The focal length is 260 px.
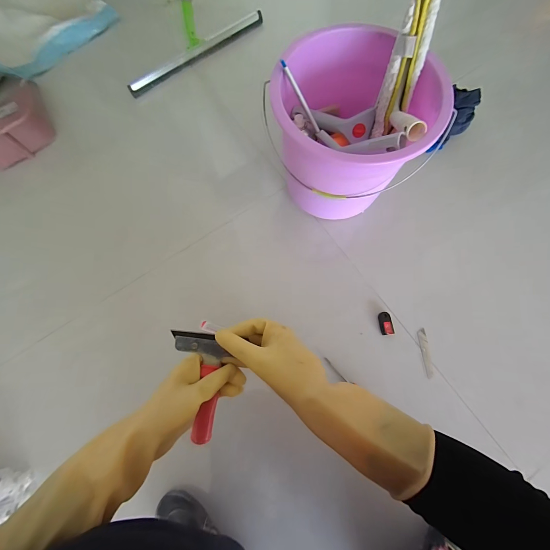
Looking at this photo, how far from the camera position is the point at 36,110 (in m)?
0.73

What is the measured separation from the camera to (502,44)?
0.94 metres

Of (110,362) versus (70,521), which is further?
(110,362)

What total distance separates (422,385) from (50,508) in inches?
24.40

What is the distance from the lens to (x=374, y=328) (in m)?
0.60

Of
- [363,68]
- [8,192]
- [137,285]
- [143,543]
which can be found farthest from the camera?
[8,192]

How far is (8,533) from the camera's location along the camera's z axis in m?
0.22

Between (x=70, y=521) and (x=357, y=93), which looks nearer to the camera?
(x=70, y=521)

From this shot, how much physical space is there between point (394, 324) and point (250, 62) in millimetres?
1026

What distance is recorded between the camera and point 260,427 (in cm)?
59.1

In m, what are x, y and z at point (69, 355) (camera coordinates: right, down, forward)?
(-0.460, 0.181, 0.589)

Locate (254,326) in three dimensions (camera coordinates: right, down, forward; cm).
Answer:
(-2.7, 6.9, 34.8)

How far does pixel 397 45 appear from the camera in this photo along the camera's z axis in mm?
449

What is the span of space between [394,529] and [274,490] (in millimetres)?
247

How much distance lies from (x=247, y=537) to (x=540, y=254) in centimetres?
90.5

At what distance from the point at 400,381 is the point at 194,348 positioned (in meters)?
0.45

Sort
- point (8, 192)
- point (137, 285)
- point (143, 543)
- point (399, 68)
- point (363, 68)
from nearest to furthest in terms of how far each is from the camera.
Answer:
1. point (143, 543)
2. point (399, 68)
3. point (363, 68)
4. point (137, 285)
5. point (8, 192)

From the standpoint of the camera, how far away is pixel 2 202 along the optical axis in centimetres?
75.2

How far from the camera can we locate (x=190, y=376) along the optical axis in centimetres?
33.6

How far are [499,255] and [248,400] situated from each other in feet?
2.55

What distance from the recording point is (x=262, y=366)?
0.31 m

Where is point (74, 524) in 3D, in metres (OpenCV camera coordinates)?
(-0.181, 0.225, 0.237)

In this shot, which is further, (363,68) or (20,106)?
(20,106)
